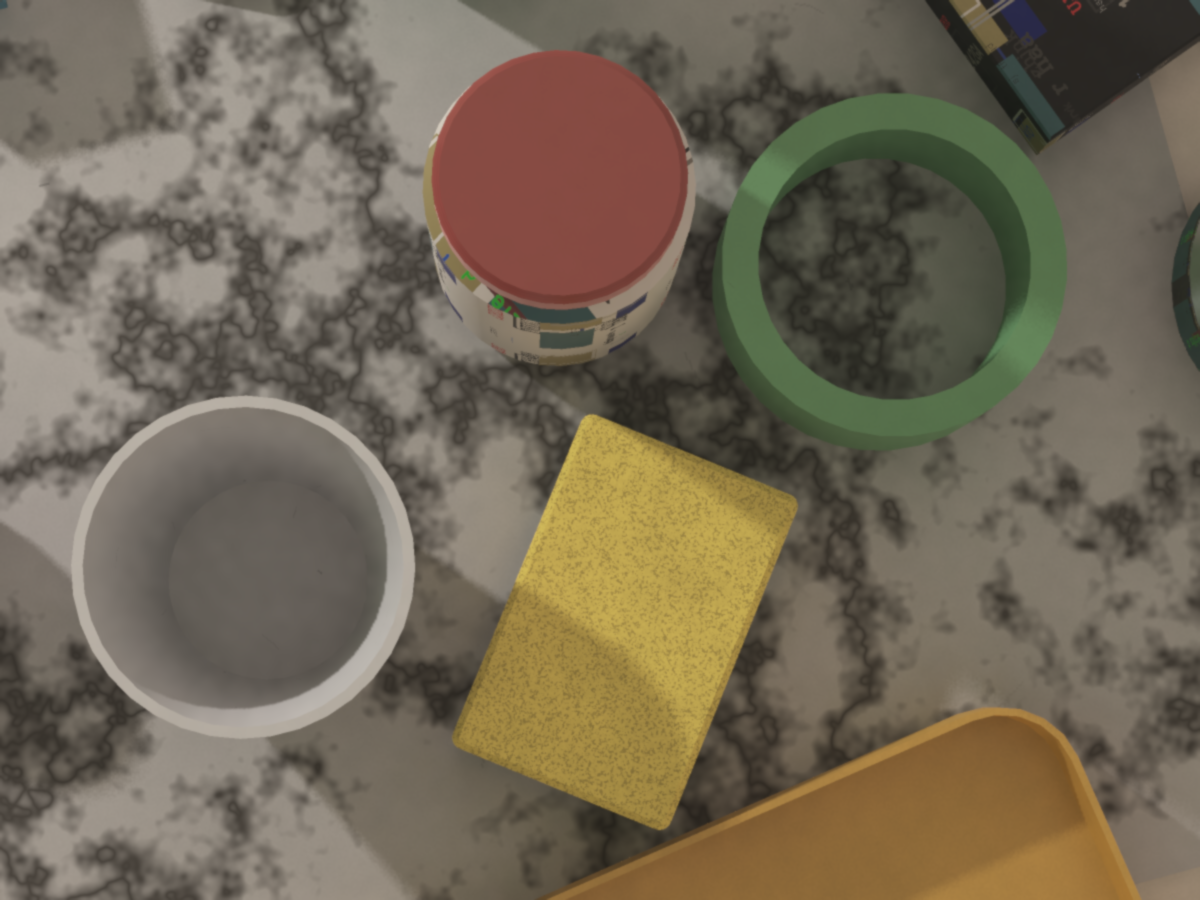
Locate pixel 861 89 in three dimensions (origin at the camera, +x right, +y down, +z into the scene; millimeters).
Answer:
(77, -106, 963)

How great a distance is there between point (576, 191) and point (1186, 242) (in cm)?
20.7

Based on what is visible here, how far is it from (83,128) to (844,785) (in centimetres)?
29.2

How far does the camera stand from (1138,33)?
939mm

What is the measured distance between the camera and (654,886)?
939mm

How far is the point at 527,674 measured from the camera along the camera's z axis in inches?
35.86

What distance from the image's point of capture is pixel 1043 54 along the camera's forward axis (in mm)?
938

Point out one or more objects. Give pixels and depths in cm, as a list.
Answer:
- sponge (625, 622): 91.3 cm
- cup (243, 567): 94.3 cm

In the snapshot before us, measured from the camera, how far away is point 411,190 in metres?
0.96

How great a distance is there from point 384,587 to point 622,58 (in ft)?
0.58

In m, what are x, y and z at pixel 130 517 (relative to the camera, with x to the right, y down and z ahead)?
(-0.128, 0.018, 0.894)

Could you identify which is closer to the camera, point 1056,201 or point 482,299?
point 482,299

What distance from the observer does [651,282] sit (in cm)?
84.8

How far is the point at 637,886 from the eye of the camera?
0.94m

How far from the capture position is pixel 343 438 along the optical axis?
865 mm

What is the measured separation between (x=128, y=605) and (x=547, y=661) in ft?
0.38

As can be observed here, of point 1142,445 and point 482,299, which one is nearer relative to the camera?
point 482,299

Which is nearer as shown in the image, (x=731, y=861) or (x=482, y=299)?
(x=482, y=299)
